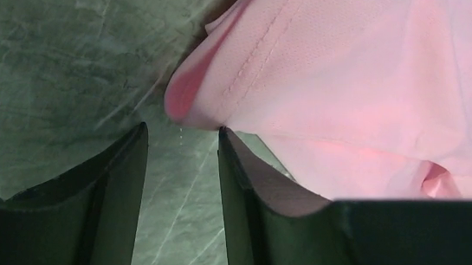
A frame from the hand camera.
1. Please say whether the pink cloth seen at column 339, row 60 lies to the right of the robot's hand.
yes
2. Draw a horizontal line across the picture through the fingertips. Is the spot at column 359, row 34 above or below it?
The spot at column 359, row 34 appears above the fingertips in the picture.
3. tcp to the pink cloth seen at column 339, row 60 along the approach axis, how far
3.6 cm along the approach axis.
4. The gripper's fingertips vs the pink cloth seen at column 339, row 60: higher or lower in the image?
In the image, the gripper's fingertips appear lower than the pink cloth seen at column 339, row 60.
